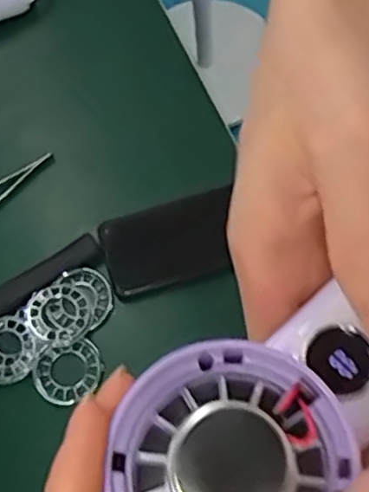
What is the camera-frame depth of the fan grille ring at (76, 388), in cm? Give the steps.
Edge pixels: (32, 371), (104, 371)
Physical span across the view ≈ 6.2 cm
Apparent span = 104 - 32 = 72 px
Focal length ≈ 680 px
Distance from the camera = focal length × physical span / apparent span = 680 × 6.2 / 72 = 58.6 cm
